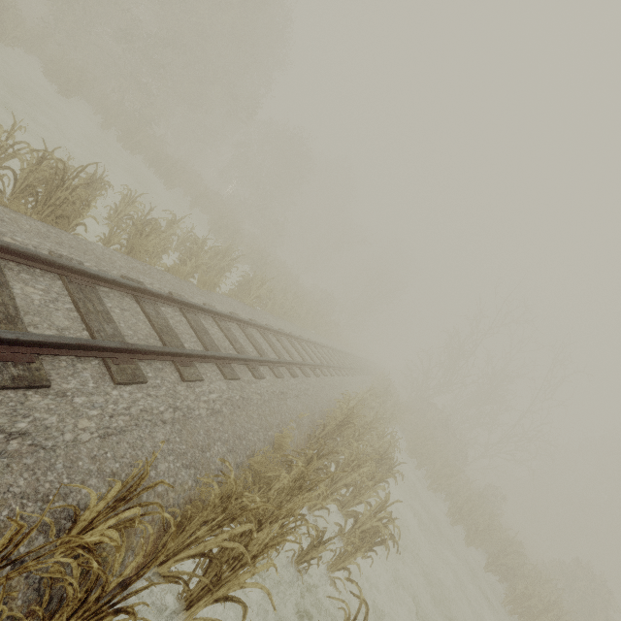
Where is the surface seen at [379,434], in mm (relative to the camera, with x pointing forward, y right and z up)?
(10516, 2350, -4190)

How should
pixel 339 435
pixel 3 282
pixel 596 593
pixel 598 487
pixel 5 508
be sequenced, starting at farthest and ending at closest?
pixel 598 487, pixel 596 593, pixel 339 435, pixel 3 282, pixel 5 508

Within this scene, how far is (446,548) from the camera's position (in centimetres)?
1215

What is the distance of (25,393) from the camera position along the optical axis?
9.53 feet

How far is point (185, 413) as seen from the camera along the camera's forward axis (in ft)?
15.2

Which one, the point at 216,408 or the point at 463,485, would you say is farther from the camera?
the point at 463,485

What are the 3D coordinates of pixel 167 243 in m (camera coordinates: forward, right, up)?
(9.48, -4.37, 2.06)

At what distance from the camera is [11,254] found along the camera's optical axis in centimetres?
389

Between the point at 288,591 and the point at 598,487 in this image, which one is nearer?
the point at 288,591

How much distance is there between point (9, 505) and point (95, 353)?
1.78m

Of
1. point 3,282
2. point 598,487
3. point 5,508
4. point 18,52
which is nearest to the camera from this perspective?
point 5,508

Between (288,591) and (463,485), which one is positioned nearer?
(288,591)

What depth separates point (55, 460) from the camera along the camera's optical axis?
2.84 m

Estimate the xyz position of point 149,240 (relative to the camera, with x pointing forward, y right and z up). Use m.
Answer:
(7.78, -4.02, 1.76)

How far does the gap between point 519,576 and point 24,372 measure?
63.1ft

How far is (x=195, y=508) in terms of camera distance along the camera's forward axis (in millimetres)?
3887

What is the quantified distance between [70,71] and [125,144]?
3575 millimetres

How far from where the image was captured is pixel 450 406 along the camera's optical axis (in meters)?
31.7
